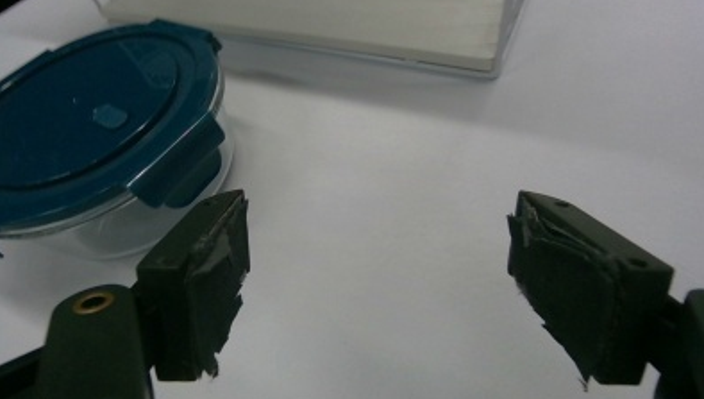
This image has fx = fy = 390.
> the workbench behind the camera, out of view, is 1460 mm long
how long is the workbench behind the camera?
1460 mm
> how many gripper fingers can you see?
two
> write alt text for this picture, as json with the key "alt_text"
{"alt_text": "an open black gripper over a white surface, with a clear round container with a blue lid on the left"}
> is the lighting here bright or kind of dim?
kind of dim
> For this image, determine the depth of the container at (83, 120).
approximately 187mm
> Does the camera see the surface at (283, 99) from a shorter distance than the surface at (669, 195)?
no
